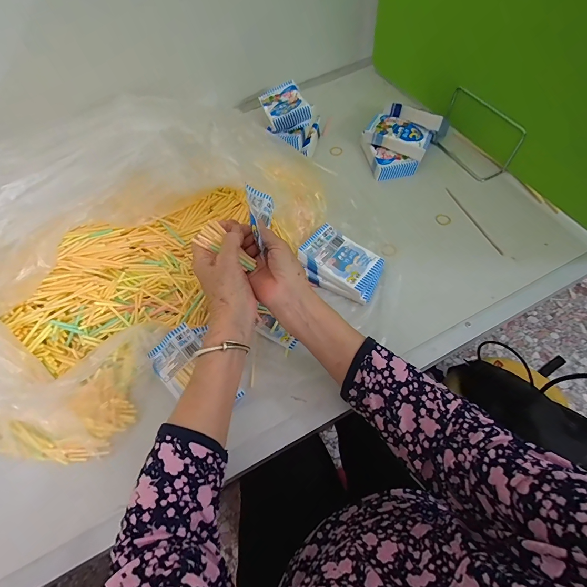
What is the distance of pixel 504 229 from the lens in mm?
478

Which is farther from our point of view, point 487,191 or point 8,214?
point 487,191

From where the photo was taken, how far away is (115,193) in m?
0.430

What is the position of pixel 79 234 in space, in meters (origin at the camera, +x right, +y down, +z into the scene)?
(-0.311, -0.086, 0.466)

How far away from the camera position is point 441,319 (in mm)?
433

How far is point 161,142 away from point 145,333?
9.40 inches

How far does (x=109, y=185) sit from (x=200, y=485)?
1.232 feet

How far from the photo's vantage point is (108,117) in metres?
0.379

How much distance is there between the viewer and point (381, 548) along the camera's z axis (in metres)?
0.312

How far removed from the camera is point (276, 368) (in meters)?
0.406

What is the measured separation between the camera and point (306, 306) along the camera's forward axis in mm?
351

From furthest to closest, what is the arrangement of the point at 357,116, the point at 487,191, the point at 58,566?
the point at 357,116 → the point at 487,191 → the point at 58,566

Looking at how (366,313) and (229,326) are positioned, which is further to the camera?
(366,313)

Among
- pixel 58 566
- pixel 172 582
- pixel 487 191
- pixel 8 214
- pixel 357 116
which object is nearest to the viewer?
pixel 172 582

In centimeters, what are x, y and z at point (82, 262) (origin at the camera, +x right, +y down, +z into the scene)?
(-28.7, -4.3, 43.8)

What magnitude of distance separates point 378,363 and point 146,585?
252 mm

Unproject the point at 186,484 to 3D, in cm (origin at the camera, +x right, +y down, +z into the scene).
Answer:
(-8.9, 15.8, 26.6)

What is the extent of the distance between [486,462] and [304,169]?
40.3 centimetres

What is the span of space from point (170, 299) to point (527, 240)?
523 millimetres

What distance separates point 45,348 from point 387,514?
46.2 cm

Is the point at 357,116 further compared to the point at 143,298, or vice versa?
the point at 357,116

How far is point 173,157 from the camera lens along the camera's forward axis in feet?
1.382

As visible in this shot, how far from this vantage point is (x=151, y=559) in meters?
0.230
